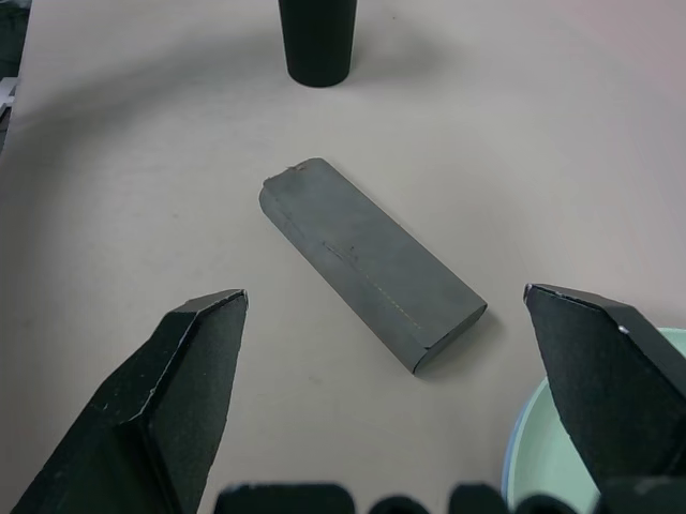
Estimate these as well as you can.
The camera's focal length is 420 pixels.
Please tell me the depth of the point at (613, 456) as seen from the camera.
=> Its depth is about 72 millimetres.
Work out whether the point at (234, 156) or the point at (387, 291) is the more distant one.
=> the point at (234, 156)
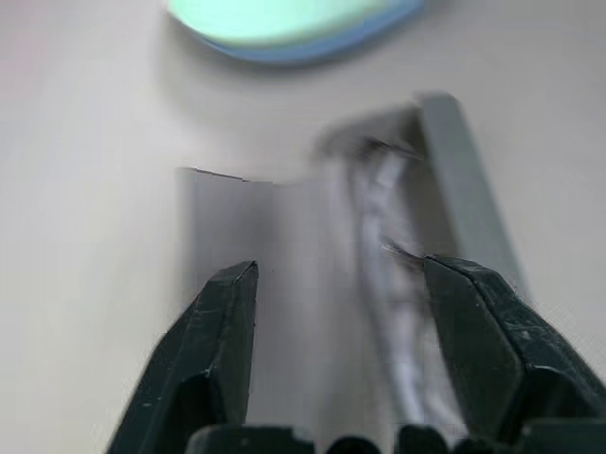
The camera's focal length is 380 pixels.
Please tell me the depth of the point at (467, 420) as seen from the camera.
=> Its depth is about 73 millimetres.
